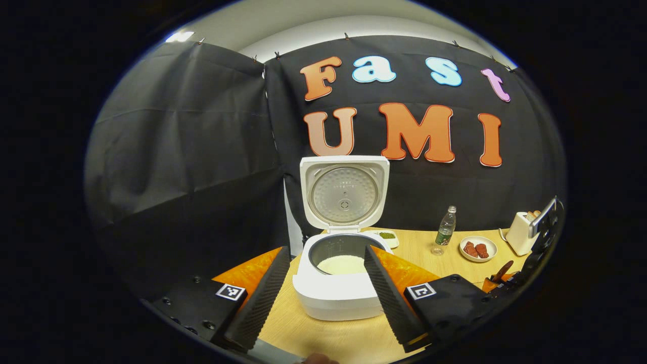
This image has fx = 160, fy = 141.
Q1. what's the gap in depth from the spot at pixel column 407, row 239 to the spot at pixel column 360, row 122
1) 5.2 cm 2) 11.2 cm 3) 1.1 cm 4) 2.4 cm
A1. 2

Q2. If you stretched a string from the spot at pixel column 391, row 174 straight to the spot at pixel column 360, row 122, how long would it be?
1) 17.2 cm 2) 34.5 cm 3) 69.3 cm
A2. 2

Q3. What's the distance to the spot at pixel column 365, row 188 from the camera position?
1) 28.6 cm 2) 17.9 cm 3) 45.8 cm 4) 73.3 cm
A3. 3

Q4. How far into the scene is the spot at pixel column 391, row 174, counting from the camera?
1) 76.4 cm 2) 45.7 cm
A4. 1

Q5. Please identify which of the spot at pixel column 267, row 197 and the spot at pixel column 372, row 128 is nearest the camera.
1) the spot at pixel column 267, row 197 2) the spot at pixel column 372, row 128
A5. 2

